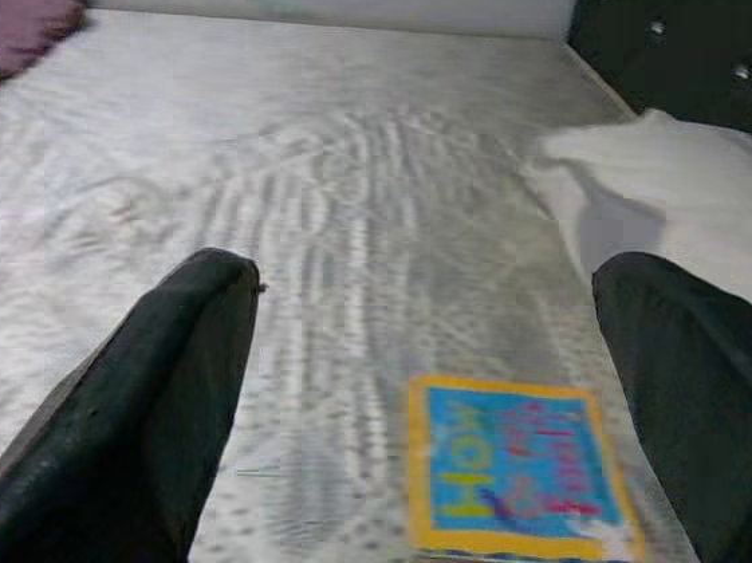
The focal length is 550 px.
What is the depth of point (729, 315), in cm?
7.5
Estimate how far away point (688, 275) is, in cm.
8.7
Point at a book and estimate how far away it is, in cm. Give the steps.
Location: (514, 481)
Edges: (409, 465), (622, 471)
Apparent span = sqrt((622 - 409)**2 + (471 - 465)**2) = 213 px
Real span ~ 19.4 cm
Distance = focal length * real span / apparent span = 550 * 19.4 / 213 = 50.1 cm
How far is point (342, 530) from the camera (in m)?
0.431
